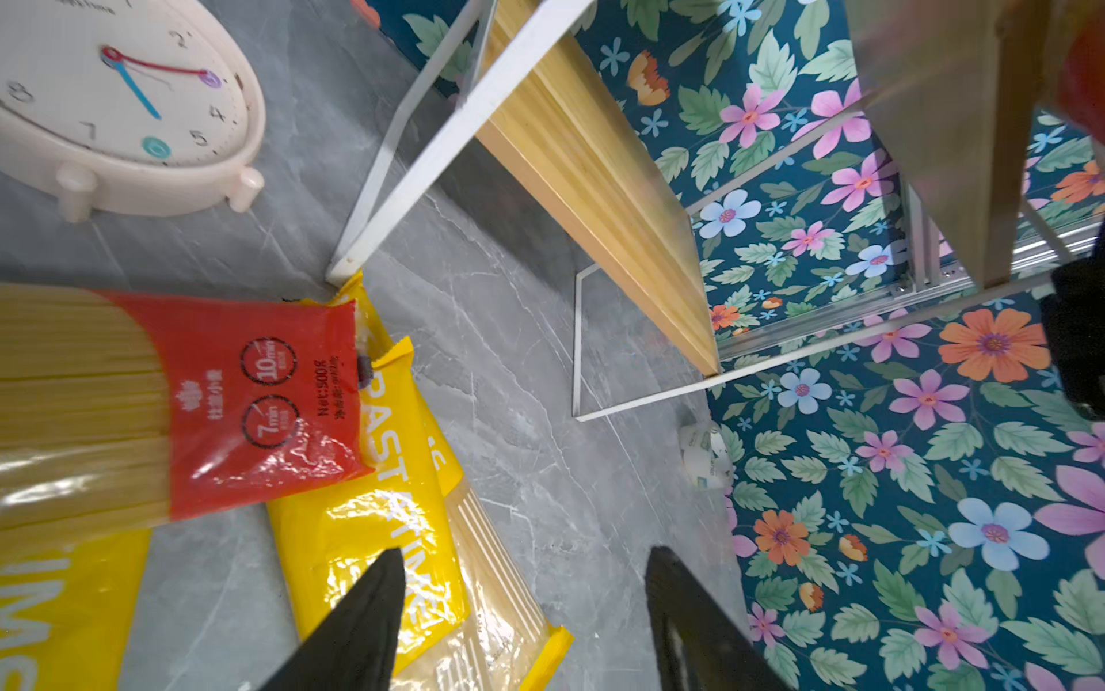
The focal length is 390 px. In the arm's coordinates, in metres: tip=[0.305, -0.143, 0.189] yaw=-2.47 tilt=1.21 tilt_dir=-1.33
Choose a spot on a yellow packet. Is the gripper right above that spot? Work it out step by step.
Yellow packet: at (339, 524)
Spot straight below the gripper: (263, 591)
Gap right in the image ≈ 0.014 m
Gap up in the image ≈ 0.027 m
Image right, in the arm's axes = (cos(yaw), sin(yaw)) = (cos(-2.47), sin(-2.47)) = (-0.783, -0.622)
Image up, in the arm's axes = (-sin(yaw), cos(yaw)) = (0.622, -0.783)
Move = gap right · image right + gap up · image up = 0.014 · (-0.783, -0.622) + 0.027 · (0.622, -0.783) = (0.006, -0.030) m
Goal = tip + move = (0.305, -0.143) + (0.006, -0.030) = (0.311, -0.173) m
Length of the move = √(0.006² + (-0.030)²) = 0.031 m
Lined up (within 0.02 m)? 0.031 ≥ 0.02, so no
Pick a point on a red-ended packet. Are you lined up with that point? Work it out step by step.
Red-ended packet: at (178, 409)
Spot straight below the gripper: (263, 591)
Gap right in the image ≈ -0.066 m
Gap up in the image ≈ 0.054 m
Image right, in the arm's axes = (cos(yaw), sin(yaw)) = (cos(-2.47), sin(-2.47)) = (-0.783, -0.622)
Image up, in the arm's axes = (-sin(yaw), cos(yaw)) = (0.622, -0.783)
Move = gap right · image right + gap up · image up = -0.066 · (-0.783, -0.622) + 0.054 · (0.622, -0.783) = (0.085, -0.001) m
Goal = tip + move = (0.305, -0.143) + (0.085, -0.001) = (0.390, -0.144) m
Length of the move = √(0.085² + (-0.001)²) = 0.085 m
Lined up (within 0.02 m)? 0.085 ≥ 0.02, so no
